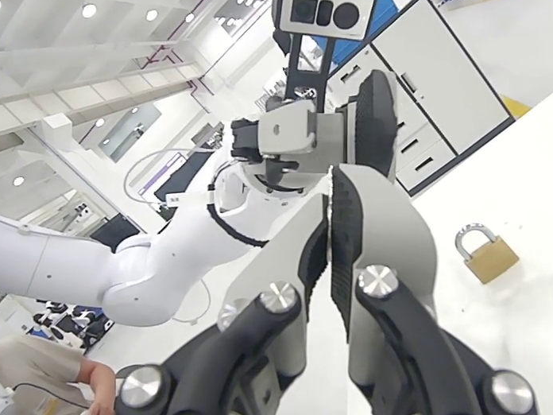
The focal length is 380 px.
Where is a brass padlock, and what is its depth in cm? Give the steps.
Pixel: (495, 256)
Edges: (467, 266), (498, 237)
Span in pixels = √((498 - 467)² + (266 - 237)²) = 42 px
Physical span ≈ 4.2 cm
Depth = focal length · physical span / span in pixels = 380 · 4.2 / 42 = 38.0 cm
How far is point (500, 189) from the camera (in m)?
0.495
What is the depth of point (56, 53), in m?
4.763
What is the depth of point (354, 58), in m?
2.193
